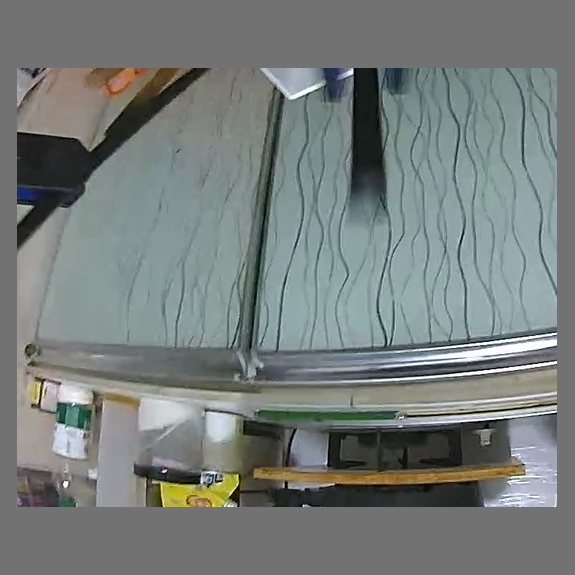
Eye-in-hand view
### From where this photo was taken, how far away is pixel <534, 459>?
86.0 centimeters

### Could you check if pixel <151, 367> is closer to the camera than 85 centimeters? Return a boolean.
true

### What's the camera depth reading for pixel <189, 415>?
64.9 centimeters

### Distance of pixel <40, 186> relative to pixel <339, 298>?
42.3 centimeters

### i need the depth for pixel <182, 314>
60.0 centimeters

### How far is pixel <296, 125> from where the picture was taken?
64.7 centimeters

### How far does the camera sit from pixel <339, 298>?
53.2 centimeters

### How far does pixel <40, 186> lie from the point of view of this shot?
13.7 centimeters

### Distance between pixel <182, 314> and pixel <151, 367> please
8.4 centimeters

